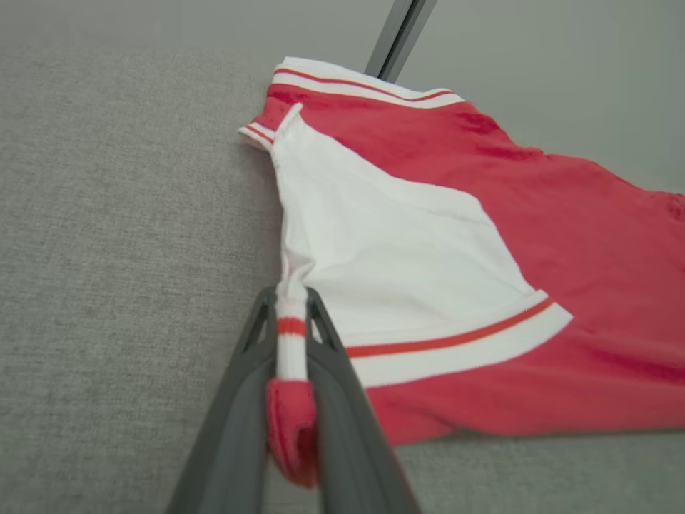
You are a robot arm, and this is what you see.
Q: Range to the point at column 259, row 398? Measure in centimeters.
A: approx. 6.6 cm
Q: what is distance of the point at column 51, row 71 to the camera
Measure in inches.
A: approx. 7.4 in
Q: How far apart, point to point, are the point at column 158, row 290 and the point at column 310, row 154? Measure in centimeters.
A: approx. 11.0 cm
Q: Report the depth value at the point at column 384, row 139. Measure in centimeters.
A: approx. 24.3 cm
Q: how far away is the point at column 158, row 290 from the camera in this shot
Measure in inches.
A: approx. 5.0 in
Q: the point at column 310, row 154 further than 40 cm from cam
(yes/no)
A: no
